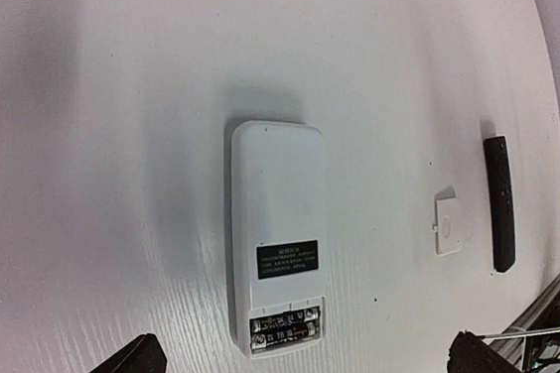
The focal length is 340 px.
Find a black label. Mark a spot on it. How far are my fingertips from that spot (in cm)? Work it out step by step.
Where the fingertips would meet: at (305, 360), depth ≈ 9.3 cm
Black label: at (280, 260), depth ≈ 17.7 cm
Ahead = object depth - fingertip depth = 17.7 - 9.3 = 8.4 cm
Right of the fingertips ≈ -1.3 cm
Down from the fingertips ≈ -1.3 cm
Total distance = √(ahead² + right² + down²) = √(8.4² + (-1.3)² + (-1.3)²) = 8.6 cm
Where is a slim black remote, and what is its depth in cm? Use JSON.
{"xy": [496, 156], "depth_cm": 31.7}
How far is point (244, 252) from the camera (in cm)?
16.7
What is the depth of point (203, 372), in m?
0.17
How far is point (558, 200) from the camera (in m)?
0.47
